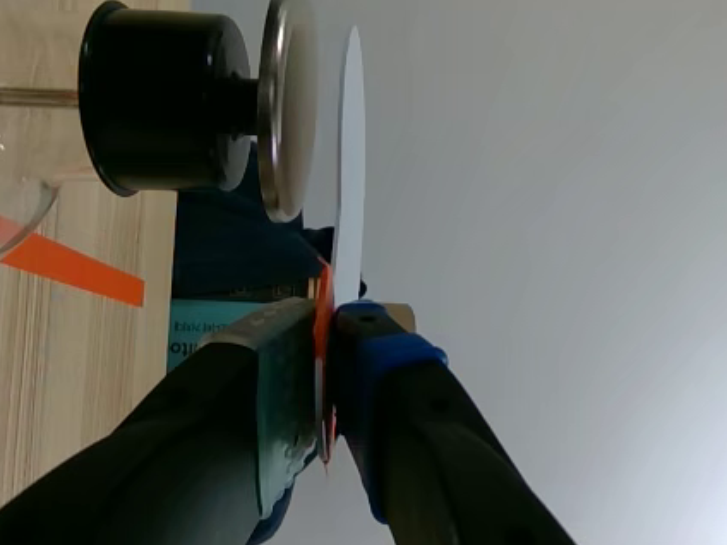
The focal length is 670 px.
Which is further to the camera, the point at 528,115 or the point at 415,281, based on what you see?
the point at 415,281

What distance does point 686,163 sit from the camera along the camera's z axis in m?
1.012

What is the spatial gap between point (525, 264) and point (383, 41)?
0.430 meters

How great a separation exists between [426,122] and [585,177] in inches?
10.36

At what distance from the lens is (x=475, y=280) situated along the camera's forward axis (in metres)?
1.147

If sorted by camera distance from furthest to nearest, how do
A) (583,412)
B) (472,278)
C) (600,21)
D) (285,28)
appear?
(583,412)
(472,278)
(600,21)
(285,28)

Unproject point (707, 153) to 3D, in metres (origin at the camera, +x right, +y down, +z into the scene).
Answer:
(0.522, -0.181, 1.001)

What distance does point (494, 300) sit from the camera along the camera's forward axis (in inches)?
45.98

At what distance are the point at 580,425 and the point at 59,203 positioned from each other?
3.900 feet

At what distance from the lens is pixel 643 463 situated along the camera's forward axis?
4.514 feet

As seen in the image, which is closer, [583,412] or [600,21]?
[600,21]

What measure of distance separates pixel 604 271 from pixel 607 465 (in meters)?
0.504

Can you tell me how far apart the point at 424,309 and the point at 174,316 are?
25.28 inches

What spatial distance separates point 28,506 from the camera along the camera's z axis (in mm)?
66

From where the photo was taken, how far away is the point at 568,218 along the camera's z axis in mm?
1071

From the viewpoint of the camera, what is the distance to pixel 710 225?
1060 mm

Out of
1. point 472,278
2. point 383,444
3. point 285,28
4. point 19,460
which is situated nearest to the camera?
point 383,444

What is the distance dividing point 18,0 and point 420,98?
72.0 centimetres

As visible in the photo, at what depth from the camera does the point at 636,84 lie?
0.957 metres

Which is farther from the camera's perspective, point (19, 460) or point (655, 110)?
point (655, 110)

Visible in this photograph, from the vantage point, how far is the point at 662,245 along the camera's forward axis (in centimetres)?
108.6

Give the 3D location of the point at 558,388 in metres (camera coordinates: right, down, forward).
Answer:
(0.376, 0.224, 1.272)

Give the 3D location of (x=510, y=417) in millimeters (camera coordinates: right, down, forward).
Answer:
(295, 291, 1325)
